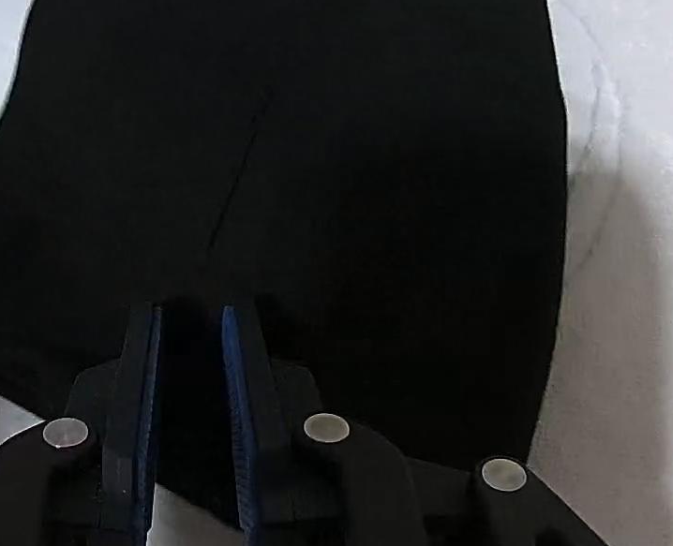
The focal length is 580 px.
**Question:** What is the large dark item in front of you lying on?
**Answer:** It is lying on a pale, whitish surface.

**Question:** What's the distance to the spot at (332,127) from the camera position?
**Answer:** 16.6 cm

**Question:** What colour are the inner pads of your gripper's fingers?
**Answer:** They are blue.

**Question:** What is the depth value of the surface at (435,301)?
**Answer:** 13.4 cm

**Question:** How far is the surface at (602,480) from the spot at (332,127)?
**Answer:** 12.1 cm

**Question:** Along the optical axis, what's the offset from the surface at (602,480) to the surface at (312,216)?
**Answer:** 3.7 cm

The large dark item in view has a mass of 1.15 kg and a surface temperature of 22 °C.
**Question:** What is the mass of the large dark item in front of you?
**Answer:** Its mass is 1.15 kg.

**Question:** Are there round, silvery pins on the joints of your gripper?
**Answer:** Yes, there are round, silvery pins on the gripper's joints.

